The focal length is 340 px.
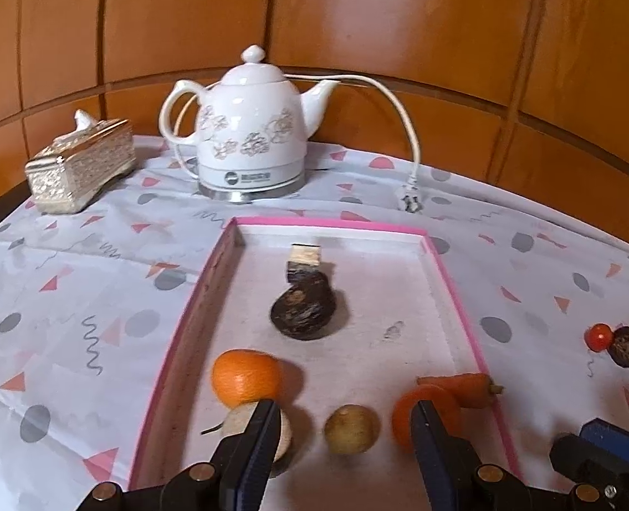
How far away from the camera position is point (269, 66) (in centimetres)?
38.3

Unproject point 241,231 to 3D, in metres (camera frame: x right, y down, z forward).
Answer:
(-0.069, -0.024, 0.321)

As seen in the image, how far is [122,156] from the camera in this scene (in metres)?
0.489

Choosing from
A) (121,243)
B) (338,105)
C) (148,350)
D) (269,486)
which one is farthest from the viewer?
(338,105)

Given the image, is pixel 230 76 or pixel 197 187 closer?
pixel 230 76

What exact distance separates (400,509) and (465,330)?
0.415 feet

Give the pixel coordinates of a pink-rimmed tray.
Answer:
(463, 312)

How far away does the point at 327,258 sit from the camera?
1.030 ft

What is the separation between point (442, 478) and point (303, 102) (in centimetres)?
43.0

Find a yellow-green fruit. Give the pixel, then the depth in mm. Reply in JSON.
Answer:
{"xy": [351, 429], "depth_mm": 151}

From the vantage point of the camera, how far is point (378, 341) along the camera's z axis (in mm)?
231

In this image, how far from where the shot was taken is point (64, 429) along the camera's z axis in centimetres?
15.2

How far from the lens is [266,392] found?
16.3cm

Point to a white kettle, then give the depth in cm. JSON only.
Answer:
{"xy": [252, 140], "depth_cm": 38.0}

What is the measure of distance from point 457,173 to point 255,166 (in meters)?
0.310

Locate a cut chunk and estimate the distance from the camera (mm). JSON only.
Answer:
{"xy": [303, 257], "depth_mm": 264}

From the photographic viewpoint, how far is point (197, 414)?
0.571 feet

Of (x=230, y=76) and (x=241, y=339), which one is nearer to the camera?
(x=241, y=339)

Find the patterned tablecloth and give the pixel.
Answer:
(42, 307)

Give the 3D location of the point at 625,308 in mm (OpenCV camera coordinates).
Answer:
(413, 48, 310)

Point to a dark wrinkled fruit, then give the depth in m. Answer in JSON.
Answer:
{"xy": [302, 309], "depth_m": 0.216}

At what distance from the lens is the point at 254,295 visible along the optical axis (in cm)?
26.6

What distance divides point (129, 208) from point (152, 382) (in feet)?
0.951
